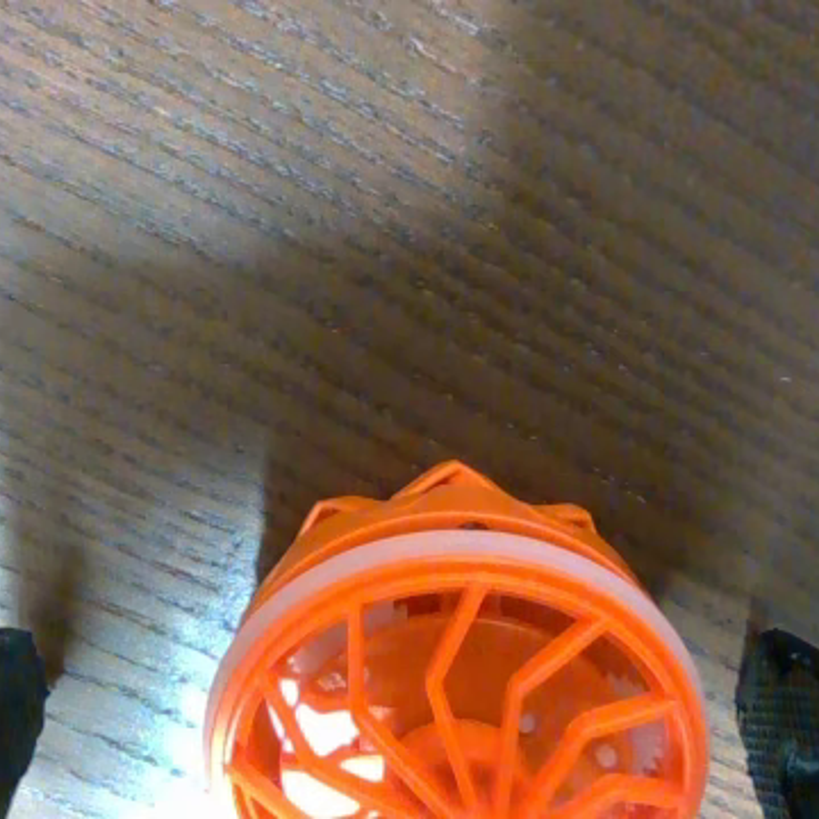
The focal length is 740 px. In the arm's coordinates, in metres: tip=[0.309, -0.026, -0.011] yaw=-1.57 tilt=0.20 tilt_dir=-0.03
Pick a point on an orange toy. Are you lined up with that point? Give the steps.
Orange toy: pixel (456, 674)
Spot straight below the gripper: (372, 672)
Gap right in the picture ≈ 0.008 m
Gap up in the picture ≈ 0.015 m
Picture right, in the arm's axes = (cos(yaw), sin(yaw)) = (cos(-1.57), sin(-1.57)) = (0.001, -1.000)
Picture up, in the arm's axes = (-sin(yaw), cos(yaw)) = (1.000, 0.001)
Move = gap right · picture right + gap up · picture up = 0.008 · (0.001, -1.000) + 0.015 · (1.000, 0.001) = (0.015, -0.008) m
Goal = tip + move = (0.309, -0.026) + (0.015, -0.008) = (0.324, -0.034) m
Length of the move = √(0.015² + (-0.008)²) = 0.017 m
Lined up (within 0.02 m)? 0.017 < 0.02, so yes
